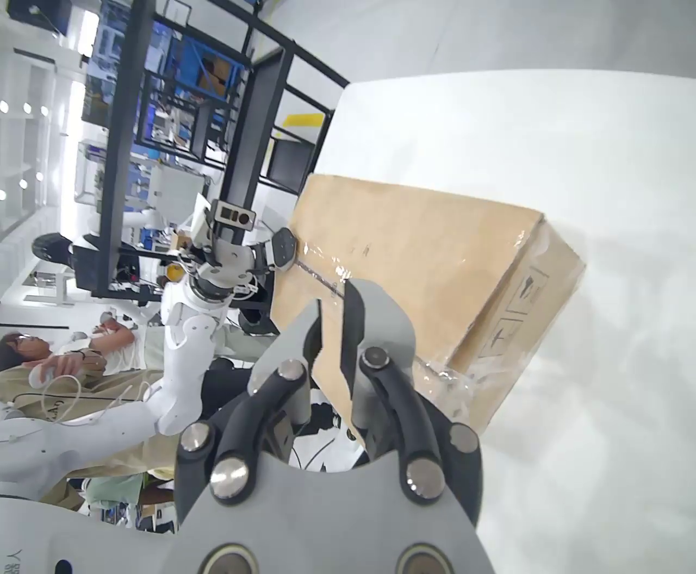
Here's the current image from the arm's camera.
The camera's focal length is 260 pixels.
1. Is the spot at pixel (511, 80) farther from the camera than the spot at pixel (589, 205), or is it the other way around?
spot at pixel (511, 80)
2. Which has the larger depth value, the spot at pixel (453, 41) or the spot at pixel (325, 269)?
spot at pixel (453, 41)
3. Estimate the distance between the camera and the spot at pixel (591, 52). Use inches. Leave out the unit.
27.2
